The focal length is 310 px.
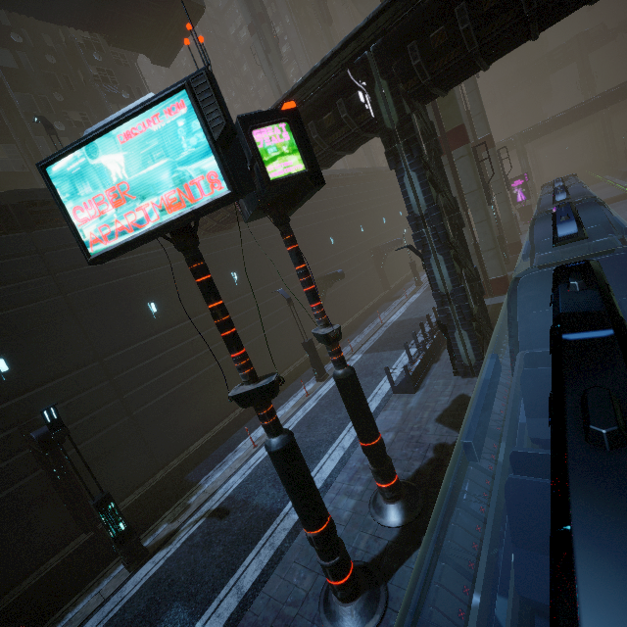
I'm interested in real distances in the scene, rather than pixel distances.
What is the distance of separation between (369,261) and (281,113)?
28842 millimetres

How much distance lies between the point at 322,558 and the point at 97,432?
39.5 ft

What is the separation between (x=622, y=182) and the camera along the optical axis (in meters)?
43.9

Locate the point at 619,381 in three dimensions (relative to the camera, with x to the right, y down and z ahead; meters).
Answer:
(2.11, 0.47, 2.16)

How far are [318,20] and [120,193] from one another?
56.7m

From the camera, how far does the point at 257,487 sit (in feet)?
36.1

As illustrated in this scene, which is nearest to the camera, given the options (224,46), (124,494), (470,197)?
(124,494)

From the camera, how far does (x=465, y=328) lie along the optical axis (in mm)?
11656

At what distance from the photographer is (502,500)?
3.59 metres

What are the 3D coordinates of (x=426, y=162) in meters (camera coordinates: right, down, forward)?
(4.00, -5.35, 11.09)

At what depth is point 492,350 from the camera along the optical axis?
1102 cm

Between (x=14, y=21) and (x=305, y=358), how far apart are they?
1239 inches

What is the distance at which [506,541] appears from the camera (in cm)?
434

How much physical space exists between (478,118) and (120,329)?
2964cm

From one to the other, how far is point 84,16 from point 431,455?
104 ft

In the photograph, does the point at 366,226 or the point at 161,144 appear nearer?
the point at 161,144

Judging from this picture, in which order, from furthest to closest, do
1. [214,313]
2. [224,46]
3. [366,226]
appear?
1. [224,46]
2. [366,226]
3. [214,313]

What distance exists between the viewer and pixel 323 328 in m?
7.20

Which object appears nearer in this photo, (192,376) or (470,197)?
(192,376)

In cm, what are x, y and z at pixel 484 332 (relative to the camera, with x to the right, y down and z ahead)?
(683, 76, 1253)

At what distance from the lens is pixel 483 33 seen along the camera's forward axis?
838 centimetres

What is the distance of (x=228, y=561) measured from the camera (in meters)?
8.47

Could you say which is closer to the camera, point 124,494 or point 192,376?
point 124,494
